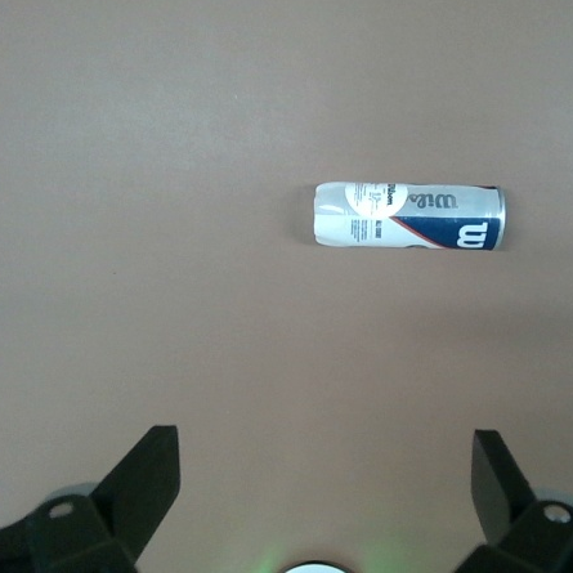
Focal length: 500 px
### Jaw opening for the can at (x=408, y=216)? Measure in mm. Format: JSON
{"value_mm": 70}

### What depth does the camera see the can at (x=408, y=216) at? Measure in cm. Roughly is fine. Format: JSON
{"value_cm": 55}

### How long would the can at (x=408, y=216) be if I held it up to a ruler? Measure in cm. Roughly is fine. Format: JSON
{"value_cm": 21}

